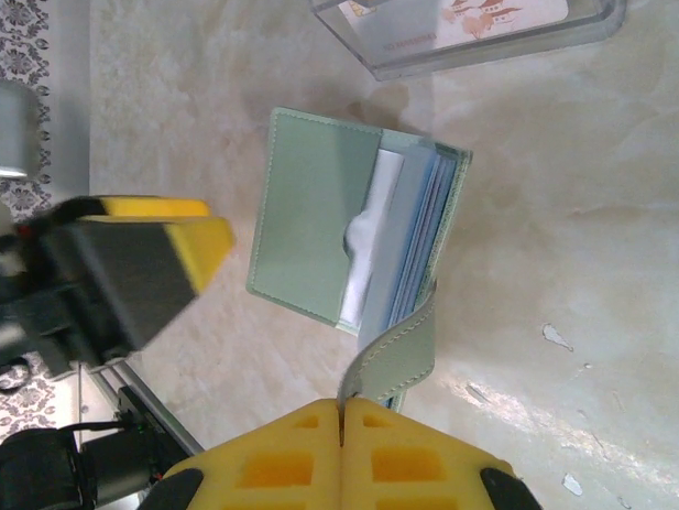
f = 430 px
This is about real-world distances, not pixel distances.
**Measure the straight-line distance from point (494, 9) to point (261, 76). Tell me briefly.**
The straight-line distance between point (494, 9) and point (261, 76) is 17.3 cm.

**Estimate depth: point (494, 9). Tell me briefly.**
Looking through the camera, point (494, 9) is about 15.1 cm away.

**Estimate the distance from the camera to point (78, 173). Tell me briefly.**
Point (78, 173) sits 62.9 cm from the camera.

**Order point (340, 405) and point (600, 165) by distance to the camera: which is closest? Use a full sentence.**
Comparing how far point (340, 405) and point (600, 165) are from the camera, the nearer is point (340, 405).

